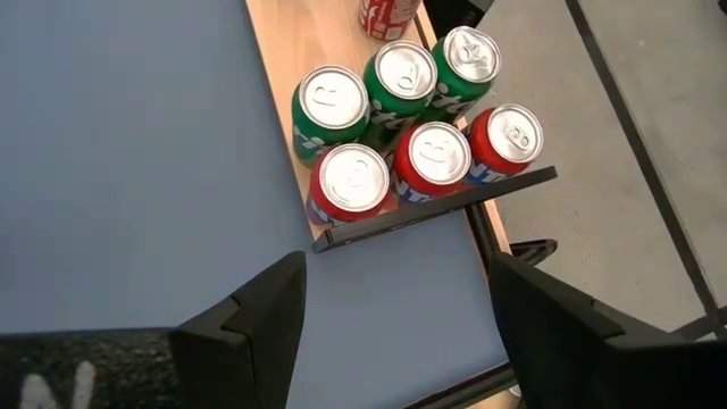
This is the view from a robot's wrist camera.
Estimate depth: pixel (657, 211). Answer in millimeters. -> 1547 mm or so.
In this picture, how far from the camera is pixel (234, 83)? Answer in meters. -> That's 0.450 m.
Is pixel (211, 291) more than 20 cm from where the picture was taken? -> yes
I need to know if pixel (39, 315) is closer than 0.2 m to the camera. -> no
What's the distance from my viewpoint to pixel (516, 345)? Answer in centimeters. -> That's 8.9 cm.
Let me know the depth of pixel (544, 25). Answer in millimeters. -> Depth: 1643 mm.
